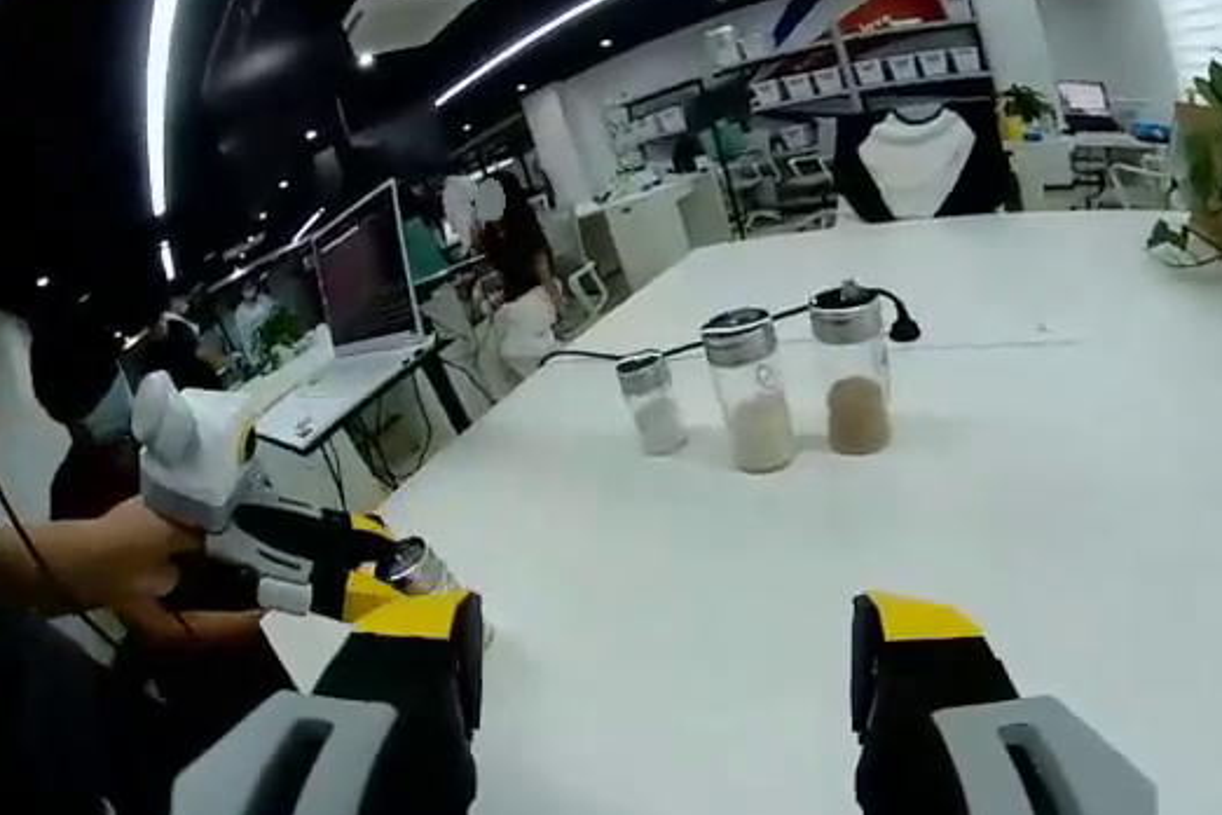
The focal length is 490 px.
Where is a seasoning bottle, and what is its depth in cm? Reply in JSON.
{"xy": [743, 333], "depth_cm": 34.0}
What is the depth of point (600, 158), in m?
5.602
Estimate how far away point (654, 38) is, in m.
4.581
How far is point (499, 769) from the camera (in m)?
0.203
